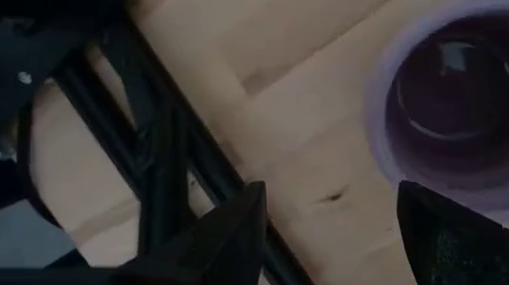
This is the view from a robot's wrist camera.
[request] In a straight line, how far is the purple mug located at [495, 97] from the fingertips? (Unit: cm)
[reply] Around 16.0 cm.
